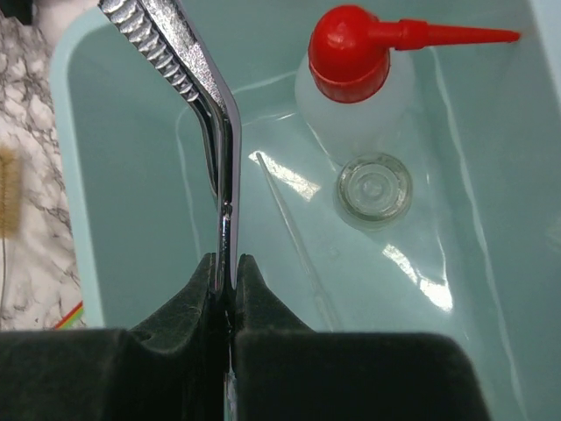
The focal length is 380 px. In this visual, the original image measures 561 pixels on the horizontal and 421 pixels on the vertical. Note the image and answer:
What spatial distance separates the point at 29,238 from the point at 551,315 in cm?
40.8

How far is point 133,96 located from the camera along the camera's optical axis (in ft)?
0.715

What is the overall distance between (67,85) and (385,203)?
168 millimetres

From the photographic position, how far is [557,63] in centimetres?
13.5

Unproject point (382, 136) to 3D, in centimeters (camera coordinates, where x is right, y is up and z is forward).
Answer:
(5.1, 3.7, 19.8)

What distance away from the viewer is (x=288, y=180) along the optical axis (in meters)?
0.293

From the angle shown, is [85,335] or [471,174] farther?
[471,174]

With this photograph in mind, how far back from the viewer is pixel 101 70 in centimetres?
19.0

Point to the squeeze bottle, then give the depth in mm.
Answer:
(351, 74), 148 mm

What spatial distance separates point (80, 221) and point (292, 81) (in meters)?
0.160

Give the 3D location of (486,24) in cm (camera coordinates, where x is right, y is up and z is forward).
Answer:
(8.3, 7.5, 16.1)

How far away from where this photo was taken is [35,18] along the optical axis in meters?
0.362

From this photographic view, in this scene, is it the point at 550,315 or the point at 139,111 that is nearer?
the point at 550,315

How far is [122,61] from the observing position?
0.191 m

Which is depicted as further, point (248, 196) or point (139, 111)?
point (248, 196)

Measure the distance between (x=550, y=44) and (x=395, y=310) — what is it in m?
0.190

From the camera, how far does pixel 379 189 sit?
198 millimetres

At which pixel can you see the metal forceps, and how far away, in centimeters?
(210, 105), 9.8 centimeters

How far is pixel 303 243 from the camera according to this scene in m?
0.290
